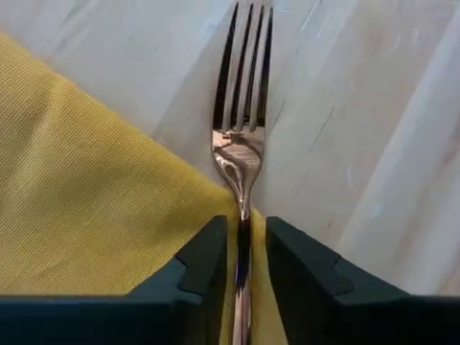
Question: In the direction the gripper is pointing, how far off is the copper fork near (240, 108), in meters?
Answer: Approx. 0.016 meters

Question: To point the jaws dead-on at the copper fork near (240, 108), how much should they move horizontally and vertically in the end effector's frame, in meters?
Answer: Left 0.001 meters, up 0.040 meters

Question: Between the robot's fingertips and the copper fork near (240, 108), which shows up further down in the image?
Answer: The robot's fingertips

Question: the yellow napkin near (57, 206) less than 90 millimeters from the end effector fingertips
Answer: Yes

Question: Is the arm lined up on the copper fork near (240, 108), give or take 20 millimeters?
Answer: No

